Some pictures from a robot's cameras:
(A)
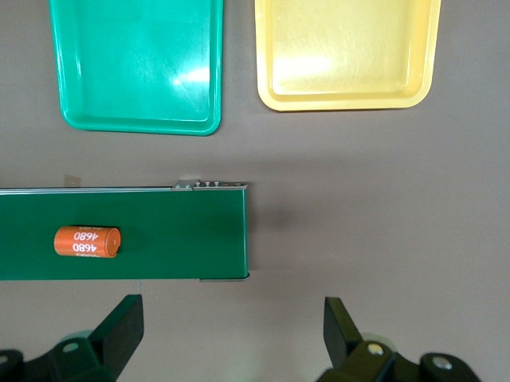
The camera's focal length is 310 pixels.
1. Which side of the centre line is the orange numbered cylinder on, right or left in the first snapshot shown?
Left
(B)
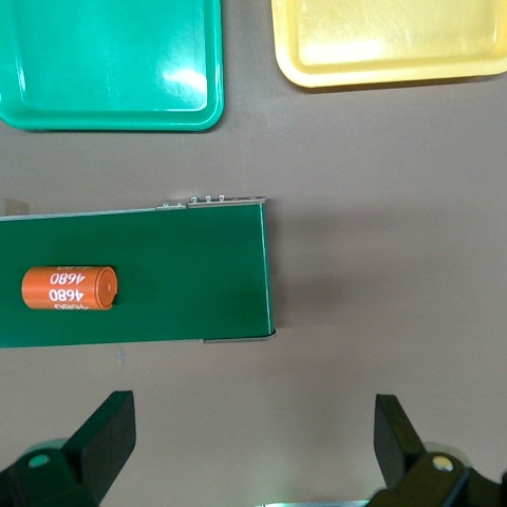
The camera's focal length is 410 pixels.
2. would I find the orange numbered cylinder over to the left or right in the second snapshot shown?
Left
